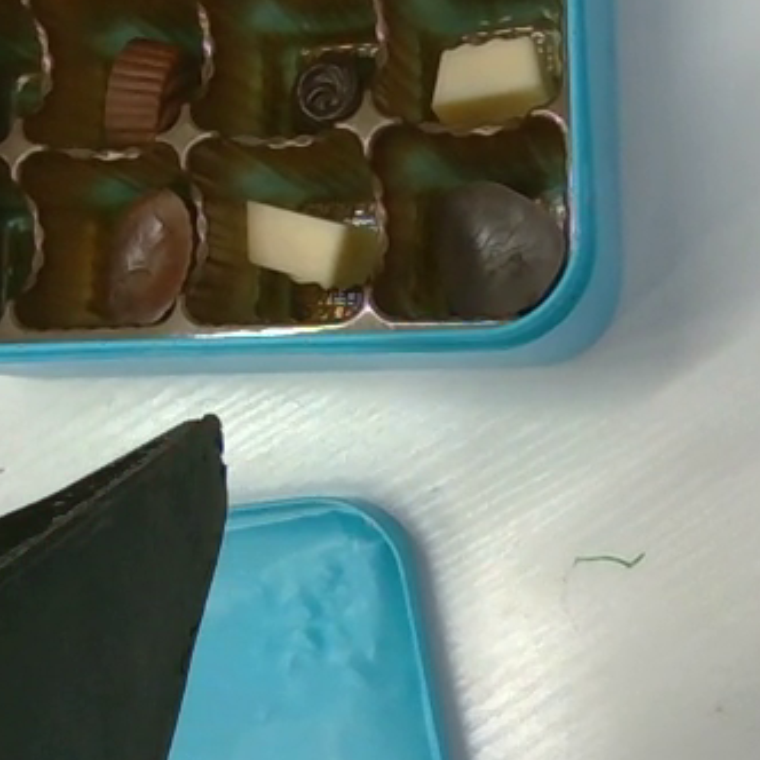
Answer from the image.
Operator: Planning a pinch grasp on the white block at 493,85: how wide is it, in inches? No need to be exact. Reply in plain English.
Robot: The white block at 493,85 is roughly 1in across.
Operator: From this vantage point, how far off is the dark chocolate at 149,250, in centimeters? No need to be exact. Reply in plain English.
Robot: The dark chocolate at 149,250 is at a depth of 24cm.
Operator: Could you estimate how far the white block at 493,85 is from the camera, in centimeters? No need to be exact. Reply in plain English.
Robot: Looking through the camera, the white block at 493,85 is about 23cm away.
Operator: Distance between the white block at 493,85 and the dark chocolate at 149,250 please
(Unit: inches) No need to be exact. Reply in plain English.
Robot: The estimated distance from the dark chocolate at 149,250 to the white block at 493,85 is 4in.
